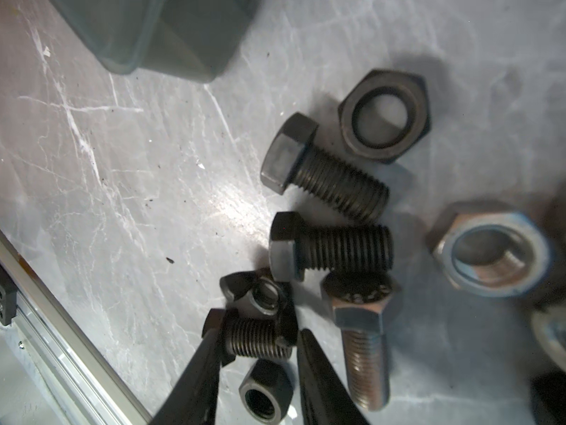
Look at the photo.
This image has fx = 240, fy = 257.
(1) If the black nut seen at 385,81 rolls and bumps the silver nut seen at 491,251, does the silver nut seen at 491,251 get pushed right or left as the camera sees it?
Solution: Right
(2) With pixel x increasing to the right, is the image centre's x minus the black nut seen at 385,81's x-coordinate negative or positive?
Solution: Negative
(3) If the image were flipped top to bottom before planning, on which side, left or right, would the silver nut seen at 491,251 appear?
Solution: Right
